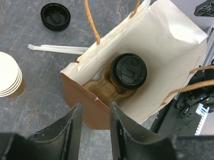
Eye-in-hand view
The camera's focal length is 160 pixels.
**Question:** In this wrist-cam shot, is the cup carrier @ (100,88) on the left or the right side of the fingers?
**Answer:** right

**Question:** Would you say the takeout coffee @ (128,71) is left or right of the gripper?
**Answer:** right

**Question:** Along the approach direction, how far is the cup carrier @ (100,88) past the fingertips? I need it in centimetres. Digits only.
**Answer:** 18.5

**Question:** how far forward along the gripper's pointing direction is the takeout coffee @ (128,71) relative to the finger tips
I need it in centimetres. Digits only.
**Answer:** 17.3

